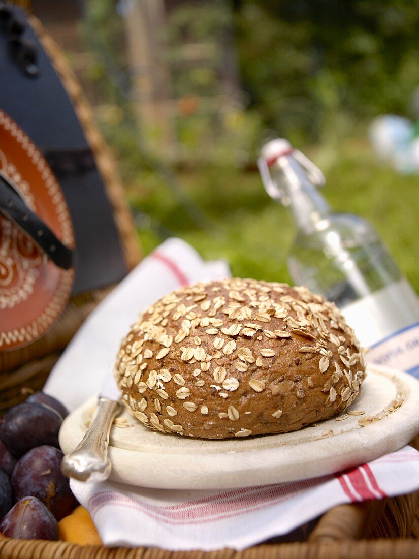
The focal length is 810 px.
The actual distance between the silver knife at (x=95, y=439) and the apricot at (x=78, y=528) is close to 6.5 centimetres.
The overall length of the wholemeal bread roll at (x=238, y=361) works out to 17.1 centimetres.
